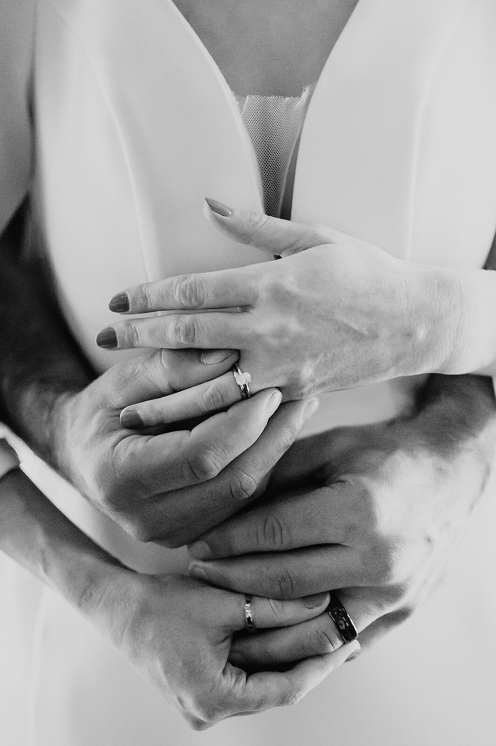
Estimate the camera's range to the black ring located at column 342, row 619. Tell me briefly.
Looks like 45.5 cm.

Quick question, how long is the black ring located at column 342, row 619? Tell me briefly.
2.4 cm end to end.

